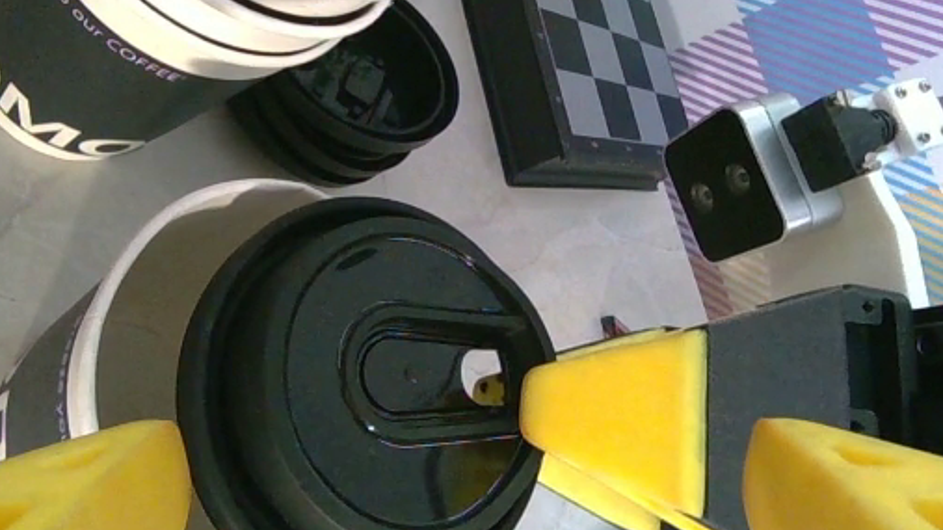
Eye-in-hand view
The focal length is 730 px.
From the tips of the fingers, how far is it to the round black lid at <363, 378> (inches)?
Approximately 2.1 in
